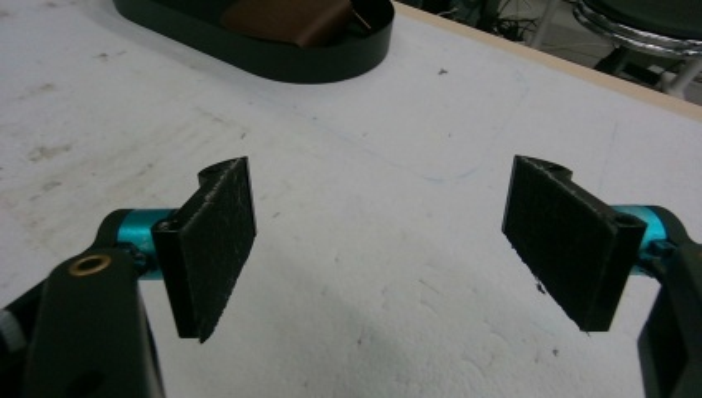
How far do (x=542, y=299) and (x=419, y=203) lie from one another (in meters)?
0.078

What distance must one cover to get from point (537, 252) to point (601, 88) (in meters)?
0.289

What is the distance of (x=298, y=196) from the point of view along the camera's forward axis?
206 millimetres

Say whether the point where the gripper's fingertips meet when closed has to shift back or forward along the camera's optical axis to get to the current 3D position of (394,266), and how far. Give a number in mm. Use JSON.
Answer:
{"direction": "forward", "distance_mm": 68}

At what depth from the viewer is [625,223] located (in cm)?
7.1

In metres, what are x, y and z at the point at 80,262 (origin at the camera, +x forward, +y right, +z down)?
(0.067, -0.051, 0.012)

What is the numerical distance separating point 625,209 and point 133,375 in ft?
0.328

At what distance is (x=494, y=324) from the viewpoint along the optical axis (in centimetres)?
16.3

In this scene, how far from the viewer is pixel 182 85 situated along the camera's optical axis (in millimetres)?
270

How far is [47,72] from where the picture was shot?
10.59 inches

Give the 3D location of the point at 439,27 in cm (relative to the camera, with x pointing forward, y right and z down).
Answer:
(37.9, 9.4, -18.1)

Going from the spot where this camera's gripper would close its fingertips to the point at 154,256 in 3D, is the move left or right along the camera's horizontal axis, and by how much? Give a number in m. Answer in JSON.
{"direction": "left", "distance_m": 0.051}

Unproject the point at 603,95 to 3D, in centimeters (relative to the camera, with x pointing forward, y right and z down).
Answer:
(30.0, 21.2, -8.6)

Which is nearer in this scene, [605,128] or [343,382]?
[343,382]

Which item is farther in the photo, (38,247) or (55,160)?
(55,160)

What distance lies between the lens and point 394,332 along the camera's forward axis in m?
0.158

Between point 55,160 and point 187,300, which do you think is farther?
point 55,160

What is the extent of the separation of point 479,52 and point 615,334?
265mm

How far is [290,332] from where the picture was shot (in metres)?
0.155

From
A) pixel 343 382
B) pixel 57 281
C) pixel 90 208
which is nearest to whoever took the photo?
pixel 57 281

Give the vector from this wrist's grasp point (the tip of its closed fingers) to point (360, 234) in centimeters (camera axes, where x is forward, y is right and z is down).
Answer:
(7.9, -0.4, 1.3)

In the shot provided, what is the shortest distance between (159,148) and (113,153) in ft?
0.087

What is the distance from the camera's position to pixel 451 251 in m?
0.188

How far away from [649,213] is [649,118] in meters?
0.266

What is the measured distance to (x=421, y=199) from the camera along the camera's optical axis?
210mm

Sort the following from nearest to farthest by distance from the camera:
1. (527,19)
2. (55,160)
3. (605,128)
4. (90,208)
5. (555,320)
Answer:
(555,320)
(90,208)
(55,160)
(605,128)
(527,19)

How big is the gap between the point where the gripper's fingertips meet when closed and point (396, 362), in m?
0.073
